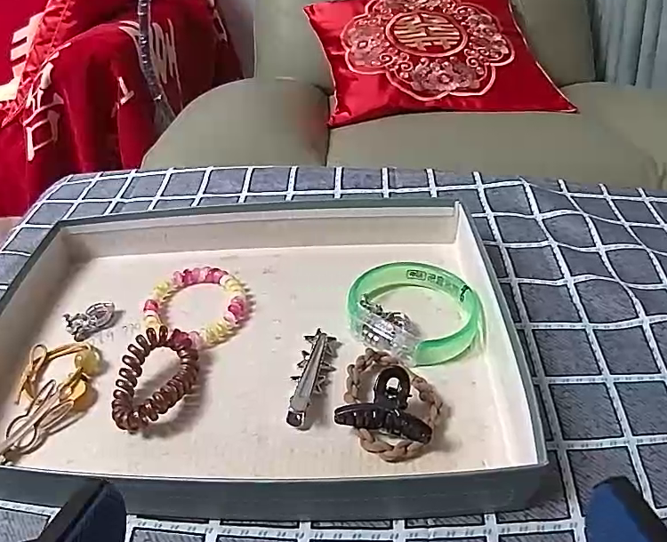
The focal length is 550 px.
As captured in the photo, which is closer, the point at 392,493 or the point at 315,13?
the point at 392,493

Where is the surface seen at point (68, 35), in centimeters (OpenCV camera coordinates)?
(-51.2, -46.8, 90.8)

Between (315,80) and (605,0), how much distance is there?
74.4 centimetres

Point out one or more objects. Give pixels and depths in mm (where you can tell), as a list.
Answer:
- silver charm [91, 320]: 312 mm
- braided band [388, 450]
- green bangle [418, 314]
- shallow grey tray [227, 491]: 195 mm
- spiked silver clip [311, 380]: 264 mm
- gold clip [53, 389]: 264 mm

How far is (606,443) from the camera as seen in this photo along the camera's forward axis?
9.10 inches

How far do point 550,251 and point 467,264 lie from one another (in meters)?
0.07

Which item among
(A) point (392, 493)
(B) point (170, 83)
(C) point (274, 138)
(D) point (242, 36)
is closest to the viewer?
(A) point (392, 493)

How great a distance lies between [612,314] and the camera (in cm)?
30.8

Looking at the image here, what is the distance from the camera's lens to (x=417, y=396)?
10.23 inches

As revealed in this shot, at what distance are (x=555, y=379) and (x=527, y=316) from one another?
5.1 centimetres

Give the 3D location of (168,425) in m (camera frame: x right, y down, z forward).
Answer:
(-0.081, 0.074, 0.251)

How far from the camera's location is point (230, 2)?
148.4 cm

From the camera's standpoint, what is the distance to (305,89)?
99.7 centimetres

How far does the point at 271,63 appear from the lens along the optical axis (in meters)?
1.13

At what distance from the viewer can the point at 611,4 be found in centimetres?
108.2

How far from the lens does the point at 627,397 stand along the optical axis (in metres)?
0.25

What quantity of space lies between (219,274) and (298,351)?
81mm

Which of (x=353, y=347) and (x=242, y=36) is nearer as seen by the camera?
(x=353, y=347)
